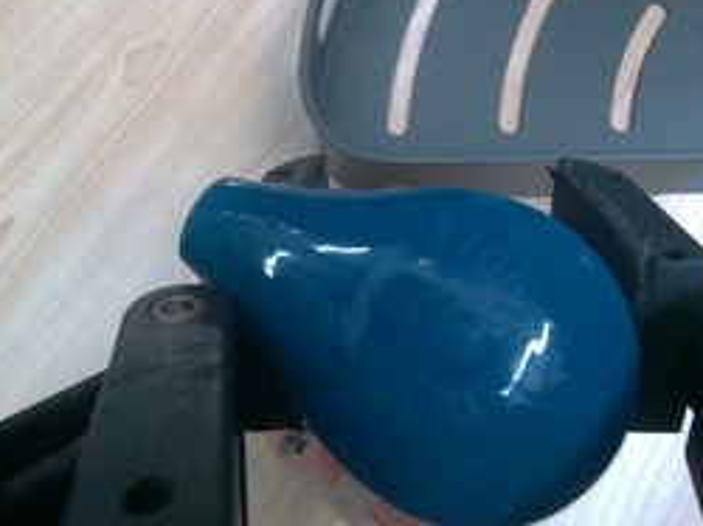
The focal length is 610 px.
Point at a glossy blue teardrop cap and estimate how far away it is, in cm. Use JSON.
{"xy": [431, 308], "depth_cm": 7.2}
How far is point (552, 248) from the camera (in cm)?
7.6
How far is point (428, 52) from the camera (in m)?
0.230
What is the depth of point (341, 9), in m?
0.231
